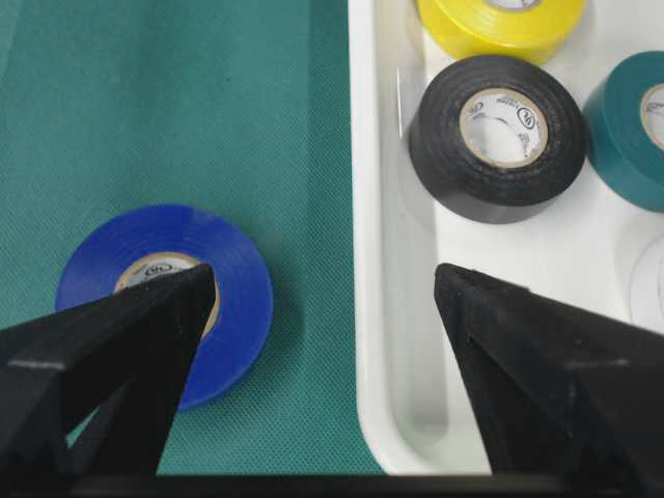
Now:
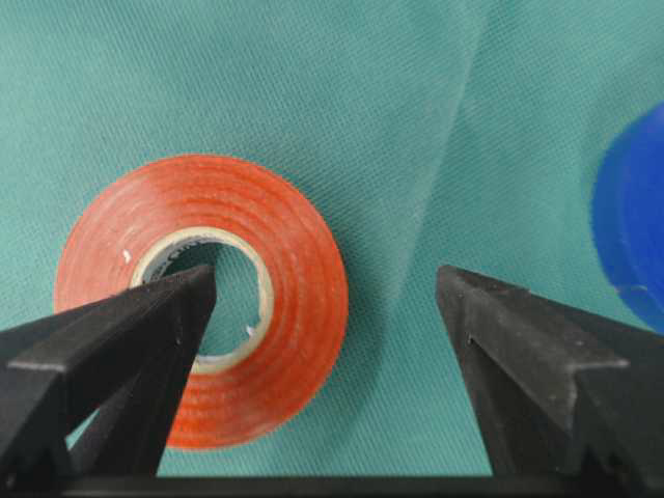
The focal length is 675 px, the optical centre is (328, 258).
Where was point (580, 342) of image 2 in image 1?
on the gripper
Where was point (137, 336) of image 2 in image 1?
on the gripper
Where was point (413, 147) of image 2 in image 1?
out of view
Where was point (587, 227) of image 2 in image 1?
hidden
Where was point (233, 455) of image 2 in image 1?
out of view
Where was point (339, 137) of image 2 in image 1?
out of view
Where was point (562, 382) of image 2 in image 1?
on the gripper
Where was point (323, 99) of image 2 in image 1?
out of view
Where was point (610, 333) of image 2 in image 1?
on the gripper
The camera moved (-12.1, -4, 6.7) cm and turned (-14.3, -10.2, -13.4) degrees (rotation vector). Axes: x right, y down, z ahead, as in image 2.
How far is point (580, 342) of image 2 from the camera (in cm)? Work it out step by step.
Same point in image 1: it moves with the camera, so can't triangulate
Depth by eye ≈ 9.6 cm
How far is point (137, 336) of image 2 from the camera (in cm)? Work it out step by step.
Same point in image 1: it moves with the camera, so can't triangulate
Depth by eye ≈ 11.1 cm
